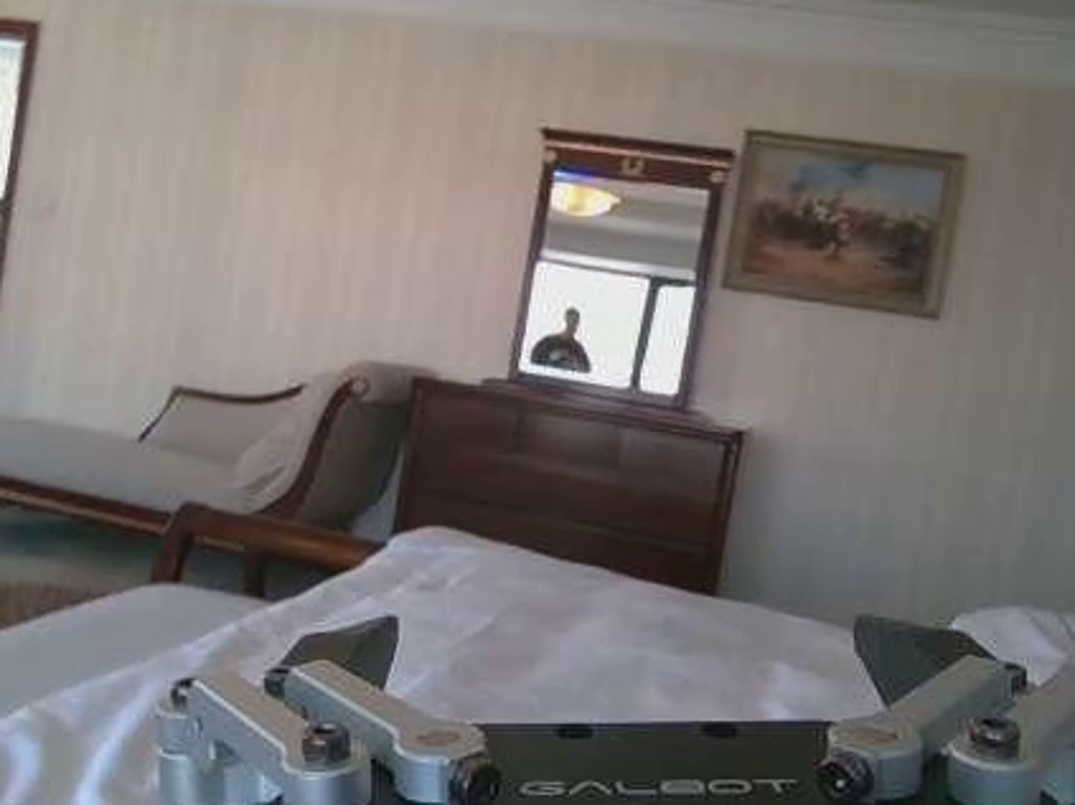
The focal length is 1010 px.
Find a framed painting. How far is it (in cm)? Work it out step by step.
Pixel: (842, 222)
Opposite edges: (736, 207), (952, 237)
Span in the image = √((952 - 736)² + (237 - 207)²) = 218 px
Physical span ≈ 79.5 cm
Distance from the camera = focal length × physical span / span in the image = 1010 × 79.5 / 218 = 368.3 cm
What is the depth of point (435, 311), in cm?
401.9
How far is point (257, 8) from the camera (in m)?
4.144
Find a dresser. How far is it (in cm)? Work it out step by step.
Pixel: (573, 476)
Opposite edges: (407, 445), (729, 510)
Span in the image = √((729 - 407)² + (510 - 445)²) = 328 px
Physical span ≈ 113.8 cm
Distance from the camera = focal length × physical span / span in the image = 1010 × 113.8 / 328 = 350.4 cm
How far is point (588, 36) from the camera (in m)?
3.900
